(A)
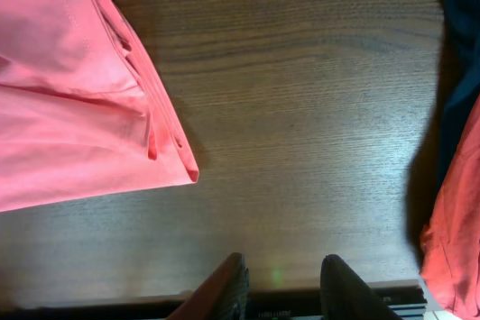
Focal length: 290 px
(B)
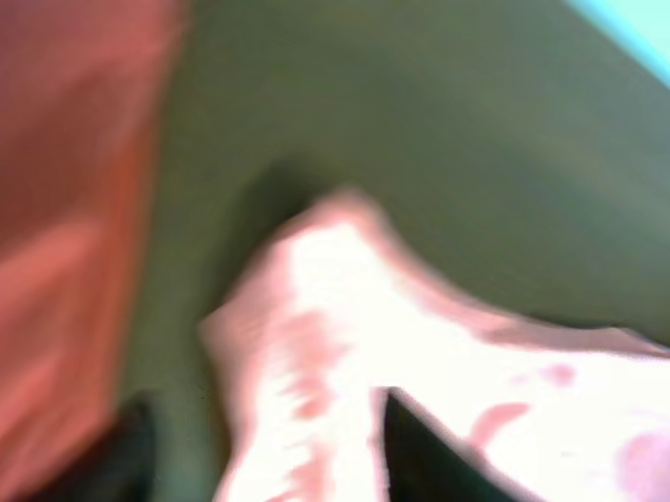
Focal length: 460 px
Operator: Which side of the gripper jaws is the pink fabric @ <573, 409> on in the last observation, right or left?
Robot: right
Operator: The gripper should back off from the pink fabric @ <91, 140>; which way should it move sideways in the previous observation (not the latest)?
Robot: right
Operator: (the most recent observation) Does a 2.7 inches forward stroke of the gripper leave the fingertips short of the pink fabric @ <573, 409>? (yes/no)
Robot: yes
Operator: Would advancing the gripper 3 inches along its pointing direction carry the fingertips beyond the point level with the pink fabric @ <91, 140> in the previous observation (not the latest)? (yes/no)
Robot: no
